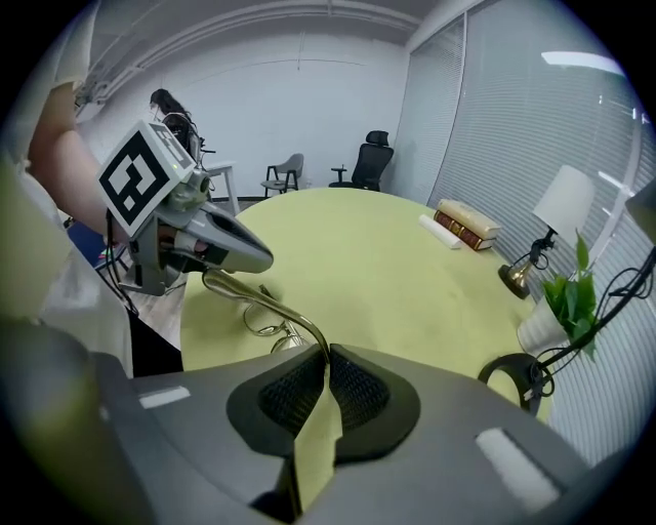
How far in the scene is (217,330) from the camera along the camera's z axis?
0.17 metres

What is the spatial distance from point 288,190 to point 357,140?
1161 millimetres

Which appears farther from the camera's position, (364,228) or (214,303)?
(364,228)

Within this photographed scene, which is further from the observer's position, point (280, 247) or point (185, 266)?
point (280, 247)

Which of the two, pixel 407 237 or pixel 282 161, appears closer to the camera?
pixel 407 237

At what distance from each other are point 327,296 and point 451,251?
0.40 metres

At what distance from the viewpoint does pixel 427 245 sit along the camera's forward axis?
38.4cm

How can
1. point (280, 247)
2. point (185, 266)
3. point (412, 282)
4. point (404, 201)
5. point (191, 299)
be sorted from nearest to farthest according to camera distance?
point (185, 266) < point (191, 299) < point (412, 282) < point (280, 247) < point (404, 201)

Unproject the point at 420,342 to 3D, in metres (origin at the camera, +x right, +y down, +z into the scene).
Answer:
(0.128, 0.108, 0.183)

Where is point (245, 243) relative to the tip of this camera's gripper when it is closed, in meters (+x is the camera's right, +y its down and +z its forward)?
(-0.081, -0.076, 0.046)

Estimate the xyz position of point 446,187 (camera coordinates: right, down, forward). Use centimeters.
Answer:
(84.4, -55.9, 87.8)

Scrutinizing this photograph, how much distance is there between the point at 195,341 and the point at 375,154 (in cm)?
225.2

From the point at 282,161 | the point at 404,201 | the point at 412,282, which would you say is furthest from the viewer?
the point at 282,161

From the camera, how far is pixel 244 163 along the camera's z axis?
1977mm

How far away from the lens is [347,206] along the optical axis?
1.711 feet

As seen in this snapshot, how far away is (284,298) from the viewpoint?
21.9 centimetres

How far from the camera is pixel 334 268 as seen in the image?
279mm

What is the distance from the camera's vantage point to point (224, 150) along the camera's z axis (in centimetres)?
182.1

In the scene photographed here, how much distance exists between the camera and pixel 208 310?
184 millimetres

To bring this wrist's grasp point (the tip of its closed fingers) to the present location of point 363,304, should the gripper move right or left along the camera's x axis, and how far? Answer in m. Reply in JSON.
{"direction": "right", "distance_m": 0.060}

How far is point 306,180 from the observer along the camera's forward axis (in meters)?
2.17

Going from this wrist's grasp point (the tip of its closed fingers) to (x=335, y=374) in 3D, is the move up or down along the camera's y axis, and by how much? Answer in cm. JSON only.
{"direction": "down", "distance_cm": 2.1}

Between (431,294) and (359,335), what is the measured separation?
0.543ft

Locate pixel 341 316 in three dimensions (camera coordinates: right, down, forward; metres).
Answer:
(0.019, 0.071, 0.207)

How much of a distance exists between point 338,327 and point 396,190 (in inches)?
78.78

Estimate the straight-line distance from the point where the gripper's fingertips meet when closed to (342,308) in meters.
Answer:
0.12
